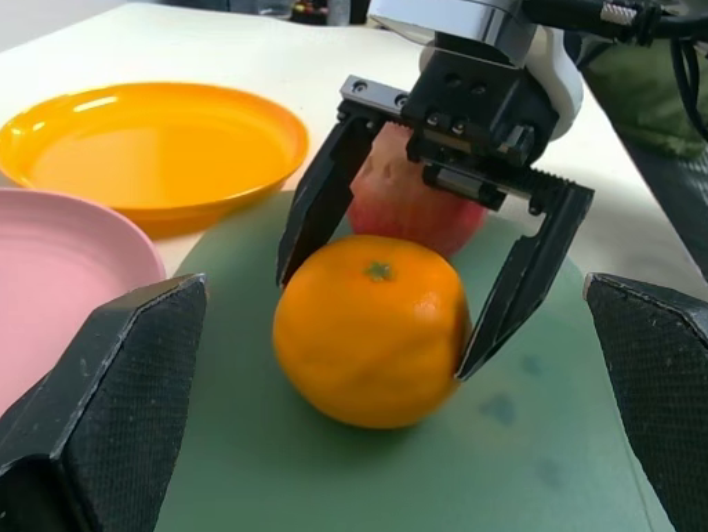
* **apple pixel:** x=410, y=205
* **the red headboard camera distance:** can't see any red headboard
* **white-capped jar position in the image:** no white-capped jar in view
